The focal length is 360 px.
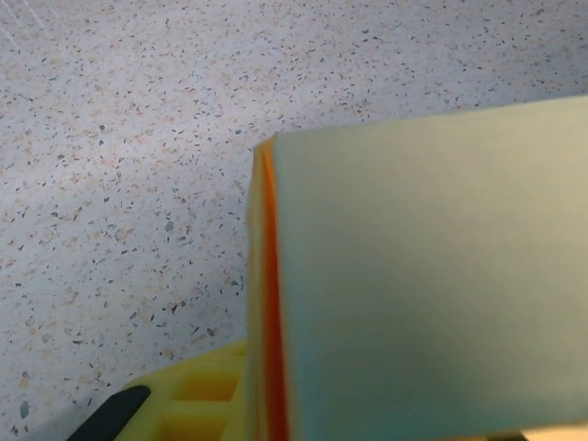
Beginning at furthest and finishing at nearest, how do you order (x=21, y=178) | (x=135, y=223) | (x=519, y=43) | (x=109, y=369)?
(x=519, y=43) > (x=21, y=178) > (x=135, y=223) > (x=109, y=369)

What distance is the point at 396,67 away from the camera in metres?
0.206

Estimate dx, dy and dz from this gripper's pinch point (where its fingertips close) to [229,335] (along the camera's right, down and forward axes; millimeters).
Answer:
(-26, 10, 44)

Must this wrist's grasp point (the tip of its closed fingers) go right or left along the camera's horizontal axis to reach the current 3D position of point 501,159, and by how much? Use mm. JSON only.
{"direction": "right", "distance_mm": 25}

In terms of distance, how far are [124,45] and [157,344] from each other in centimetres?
20.6

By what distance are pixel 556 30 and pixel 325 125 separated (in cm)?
15.5

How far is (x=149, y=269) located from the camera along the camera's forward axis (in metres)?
0.154

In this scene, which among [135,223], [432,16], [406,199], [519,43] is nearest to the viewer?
[406,199]

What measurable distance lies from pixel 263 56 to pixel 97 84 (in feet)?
0.344

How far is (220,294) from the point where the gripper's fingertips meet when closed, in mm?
61

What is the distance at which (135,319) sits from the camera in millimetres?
143

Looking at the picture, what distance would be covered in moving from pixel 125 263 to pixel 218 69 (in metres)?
0.131

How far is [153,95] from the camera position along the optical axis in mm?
212

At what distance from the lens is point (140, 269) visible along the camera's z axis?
154 mm

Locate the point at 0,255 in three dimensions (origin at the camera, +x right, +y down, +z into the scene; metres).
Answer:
(-0.136, 0.017, 0.164)

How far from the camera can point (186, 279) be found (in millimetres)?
150

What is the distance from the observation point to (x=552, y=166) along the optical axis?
1.73 inches

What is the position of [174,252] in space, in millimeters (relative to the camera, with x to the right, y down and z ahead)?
(-53, 14, 157)

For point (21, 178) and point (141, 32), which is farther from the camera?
point (141, 32)

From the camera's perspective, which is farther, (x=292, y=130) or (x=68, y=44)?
(x=68, y=44)

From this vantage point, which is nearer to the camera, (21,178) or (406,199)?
(406,199)

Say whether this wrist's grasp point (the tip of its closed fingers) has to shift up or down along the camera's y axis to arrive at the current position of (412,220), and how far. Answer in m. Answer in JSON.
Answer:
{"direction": "up", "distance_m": 0.034}

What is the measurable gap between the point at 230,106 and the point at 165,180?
57 millimetres

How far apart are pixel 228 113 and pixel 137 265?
9.5cm

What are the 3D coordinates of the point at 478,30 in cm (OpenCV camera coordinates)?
(11.3, -11.6, 21.8)

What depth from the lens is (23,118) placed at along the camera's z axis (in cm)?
21.1

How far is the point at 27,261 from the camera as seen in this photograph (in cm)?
16.1
